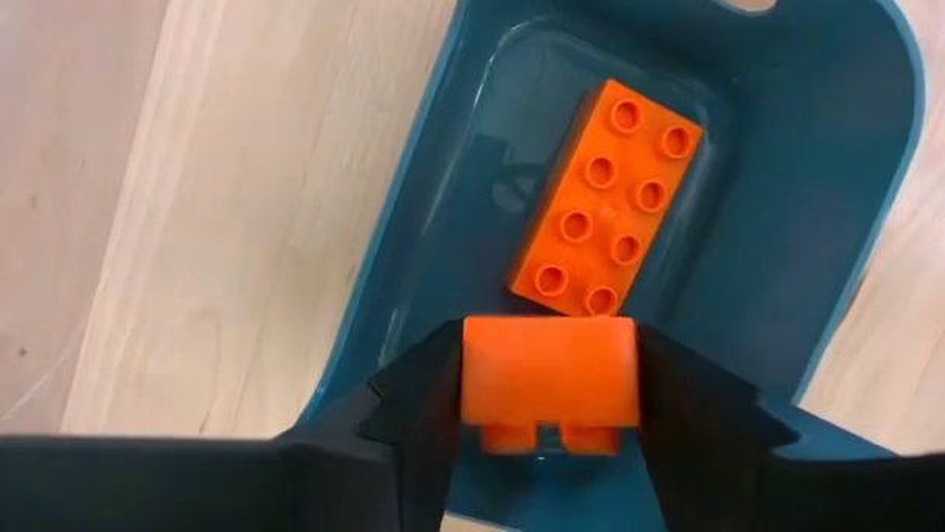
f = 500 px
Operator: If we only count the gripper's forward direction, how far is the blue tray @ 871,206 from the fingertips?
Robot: Something like 1.3 cm.
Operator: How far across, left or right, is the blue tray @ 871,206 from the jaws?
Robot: Should be 7.3 cm to the right.
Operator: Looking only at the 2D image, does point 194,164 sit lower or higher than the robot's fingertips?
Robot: In the 2D image, point 194,164 appears higher than the robot's fingertips.
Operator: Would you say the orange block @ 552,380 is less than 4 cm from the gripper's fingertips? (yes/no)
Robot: Yes.
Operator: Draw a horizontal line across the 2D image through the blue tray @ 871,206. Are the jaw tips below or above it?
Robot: In the 2D image, the jaw tips are below the blue tray @ 871,206.
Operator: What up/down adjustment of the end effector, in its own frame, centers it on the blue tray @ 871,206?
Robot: Move the gripper 2.8 cm up.
